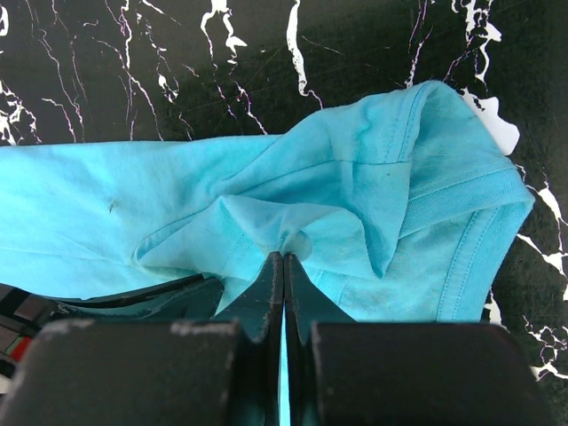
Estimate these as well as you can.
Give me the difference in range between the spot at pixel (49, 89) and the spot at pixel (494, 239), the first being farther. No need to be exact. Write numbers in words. eighty millimetres
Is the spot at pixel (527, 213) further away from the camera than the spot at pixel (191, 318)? no
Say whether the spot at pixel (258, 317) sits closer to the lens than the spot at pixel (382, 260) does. yes
